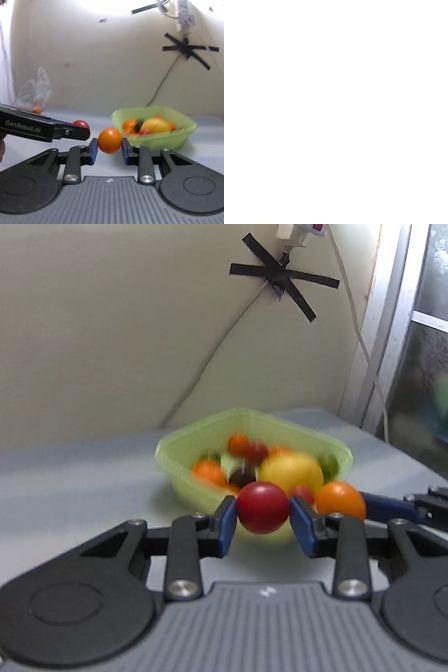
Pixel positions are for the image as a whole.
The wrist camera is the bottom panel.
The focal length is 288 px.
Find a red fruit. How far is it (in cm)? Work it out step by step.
Position in the image: (263, 507)
Endpoints: (262, 534), (264, 482)
Apparent size = √((264 − 262)² + (534 − 482)²) = 52 px
Actual size ≈ 2.7 cm
Distance = focal length × actual size / apparent size = 288 × 2.7 / 52 = 15.0 cm
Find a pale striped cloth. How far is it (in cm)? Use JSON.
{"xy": [49, 479], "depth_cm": 26.0}
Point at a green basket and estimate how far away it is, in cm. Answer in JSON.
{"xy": [180, 443], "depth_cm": 29.8}
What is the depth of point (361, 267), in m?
0.493
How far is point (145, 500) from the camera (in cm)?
27.1
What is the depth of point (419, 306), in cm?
49.7
